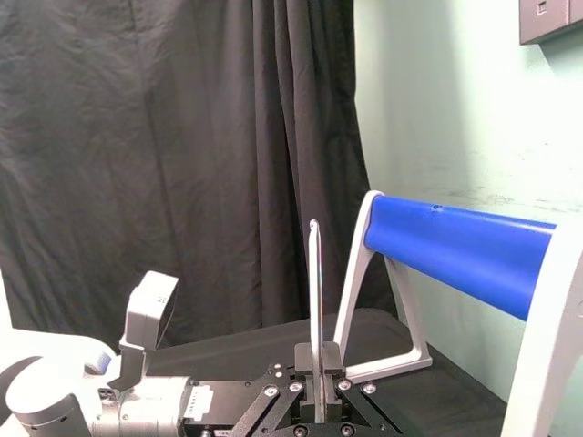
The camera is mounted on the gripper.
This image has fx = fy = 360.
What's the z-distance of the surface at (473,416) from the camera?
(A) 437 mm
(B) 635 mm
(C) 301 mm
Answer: A
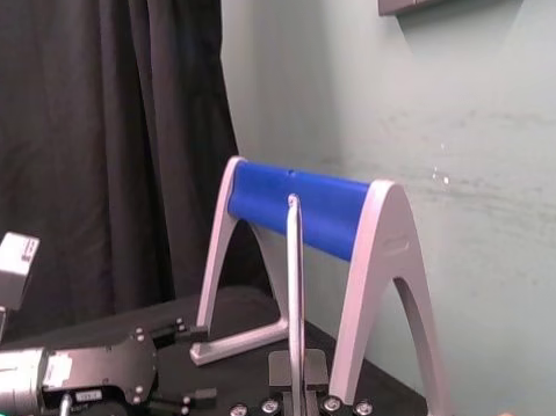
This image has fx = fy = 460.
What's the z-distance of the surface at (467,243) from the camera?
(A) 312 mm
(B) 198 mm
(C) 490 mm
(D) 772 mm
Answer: D
